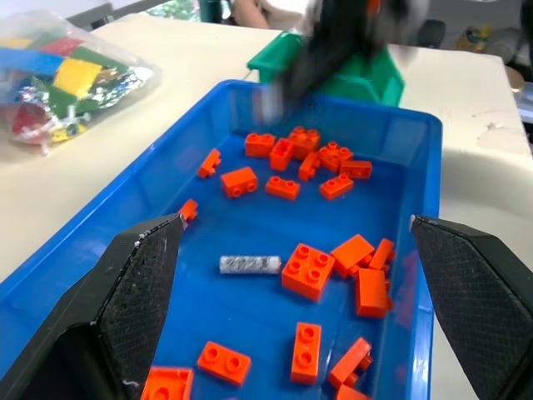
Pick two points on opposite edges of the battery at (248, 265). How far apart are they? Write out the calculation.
True size: about 4.6 cm
Opposite edges: (220, 265), (281, 265)
Size in the image = 281 - 220 = 61 px
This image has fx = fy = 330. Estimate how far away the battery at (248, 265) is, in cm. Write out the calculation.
Distance = focal length * true size / size in the image = 330 * 4.6 / 61 = 24.9 cm
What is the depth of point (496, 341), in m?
0.064
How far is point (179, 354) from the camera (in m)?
0.212
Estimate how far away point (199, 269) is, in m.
0.259
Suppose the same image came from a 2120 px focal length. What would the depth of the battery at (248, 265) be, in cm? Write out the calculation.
Distance = focal length * true size / size in the image = 2120 * 4.6 / 61 = 159.9 cm
